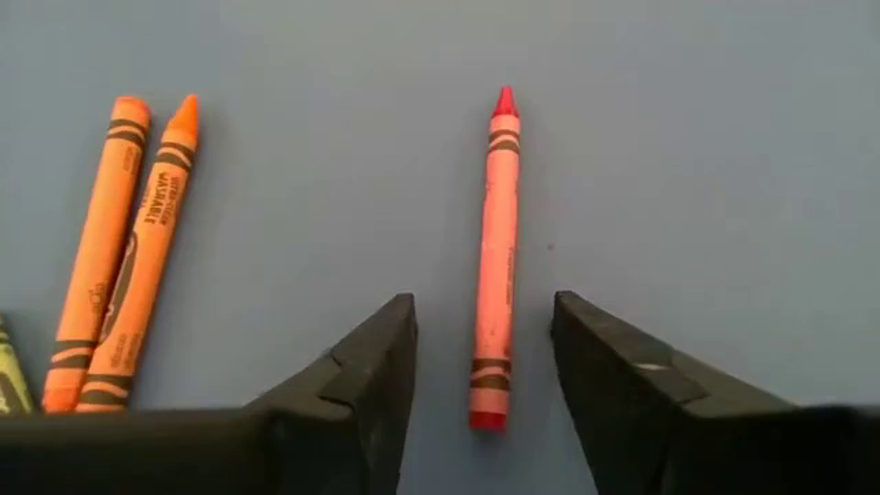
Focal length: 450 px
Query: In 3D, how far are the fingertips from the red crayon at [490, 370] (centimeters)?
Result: 1.7 cm.
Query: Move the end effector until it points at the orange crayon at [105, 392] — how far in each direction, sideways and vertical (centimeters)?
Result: Left by 8.2 cm / down by 0.7 cm.
